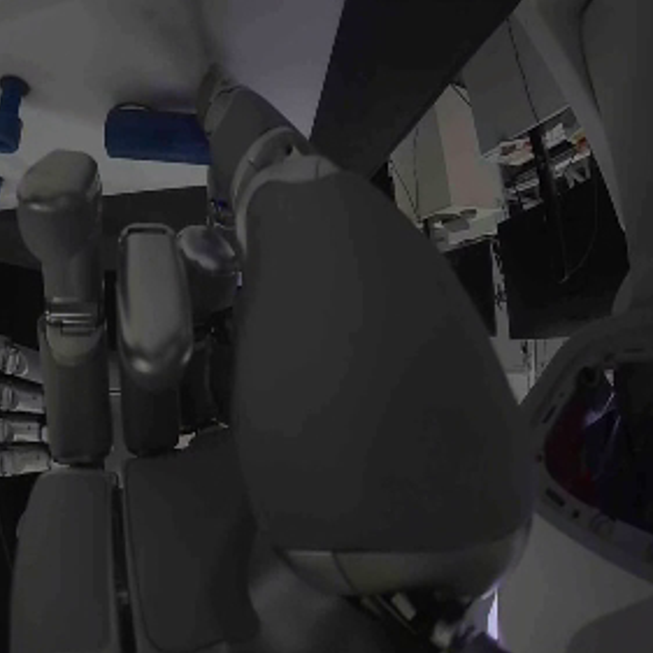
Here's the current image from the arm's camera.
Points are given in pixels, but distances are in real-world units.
the spot at pixel (96, 36)–the spot at pixel (70, 17) distance: 0.4 inches
the spot at pixel (551, 321)–the spot at pixel (96, 145) distance: 47.3 inches
the spot at pixel (96, 145) camera distance: 4.5 inches
the spot at pixel (124, 26) observed depth: 2.3 inches
the spot at pixel (70, 17) z-depth: 1.9 inches
the spot at pixel (551, 321) depth (from camera): 36.7 inches
